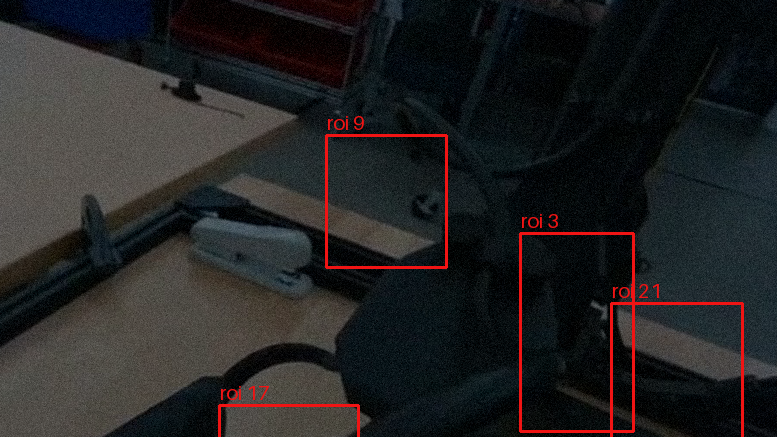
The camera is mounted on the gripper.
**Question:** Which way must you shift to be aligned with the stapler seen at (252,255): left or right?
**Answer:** left

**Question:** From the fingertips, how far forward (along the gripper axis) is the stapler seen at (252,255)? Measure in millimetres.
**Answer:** 394 millimeters

